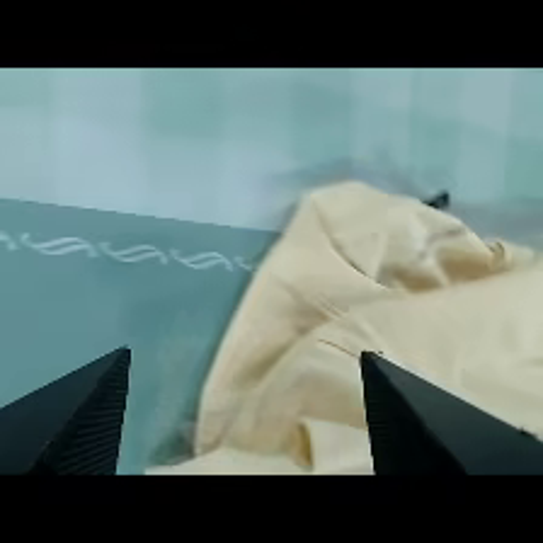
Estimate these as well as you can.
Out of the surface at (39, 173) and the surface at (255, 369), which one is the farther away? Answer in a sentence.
My answer is the surface at (255, 369).
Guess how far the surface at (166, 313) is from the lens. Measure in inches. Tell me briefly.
Estimated at 11.6 in.
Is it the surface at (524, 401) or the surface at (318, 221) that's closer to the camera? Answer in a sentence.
That's the surface at (318, 221).
